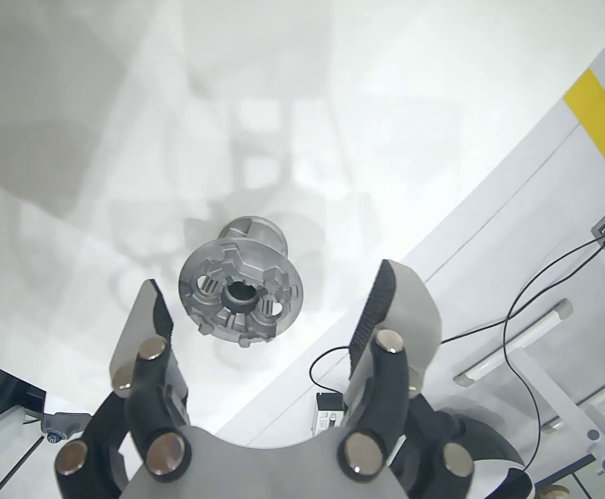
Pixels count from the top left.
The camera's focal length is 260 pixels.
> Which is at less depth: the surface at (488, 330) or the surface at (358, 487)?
surface at (358, 487)
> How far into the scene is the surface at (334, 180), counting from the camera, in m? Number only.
0.156
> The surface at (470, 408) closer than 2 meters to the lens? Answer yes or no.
yes
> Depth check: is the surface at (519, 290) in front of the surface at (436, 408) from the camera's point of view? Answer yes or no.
yes
